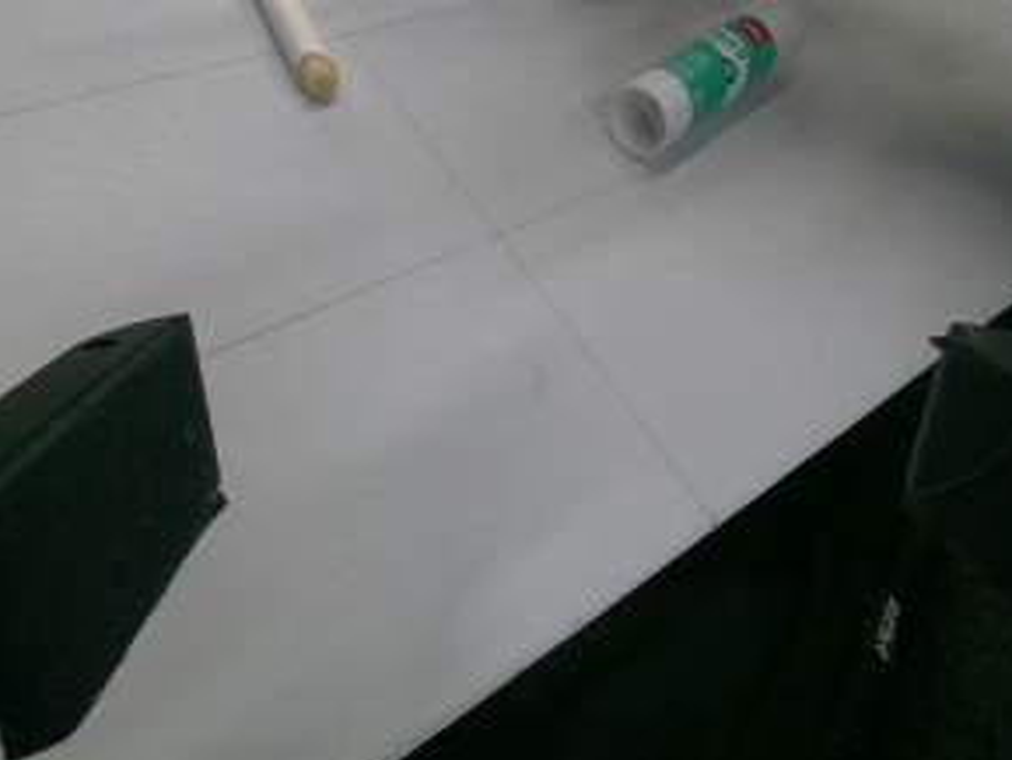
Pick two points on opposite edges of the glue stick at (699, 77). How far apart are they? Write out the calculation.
True span ~ 2.2 cm
Edge pixels: (682, 52), (720, 107)
Apparent span = sqrt((720 - 682)**2 + (107 - 52)**2) = 67 px
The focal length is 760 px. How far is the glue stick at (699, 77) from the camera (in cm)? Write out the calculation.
Depth = focal length * true span / apparent span = 760 * 2.2 / 67 = 25.0 cm
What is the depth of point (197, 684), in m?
0.159
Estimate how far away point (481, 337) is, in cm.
21.5
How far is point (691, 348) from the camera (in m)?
0.234
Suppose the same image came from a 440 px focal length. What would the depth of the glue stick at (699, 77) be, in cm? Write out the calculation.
Depth = focal length * true span / apparent span = 440 * 2.2 / 67 = 14.4 cm
